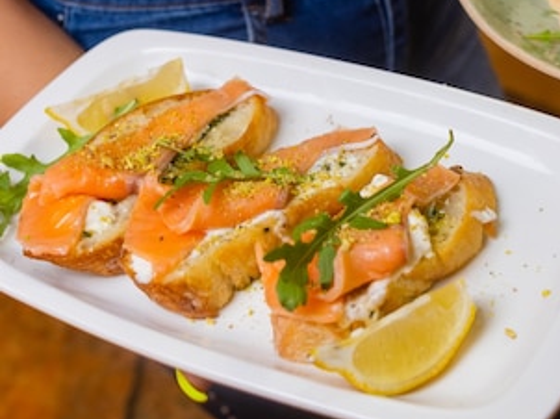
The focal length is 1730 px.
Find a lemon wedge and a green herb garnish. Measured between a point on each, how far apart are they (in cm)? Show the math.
Lemon wedge: at (405, 343), depth ~ 71.5 cm
Green herb garnish: at (332, 234), depth ~ 75.7 cm
Offset in the image plane ~ 5.1 cm
Depth offset = 75.7 - 71.5 = 4.2 cm
Straight-line distance = sqrt(offset in the image plane**2 + depth offset**2) = sqrt(5.1**2 + 4.2**2) = 6.6 cm
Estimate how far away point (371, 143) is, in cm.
78.4
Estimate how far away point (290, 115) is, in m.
0.830
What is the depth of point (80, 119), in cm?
83.4
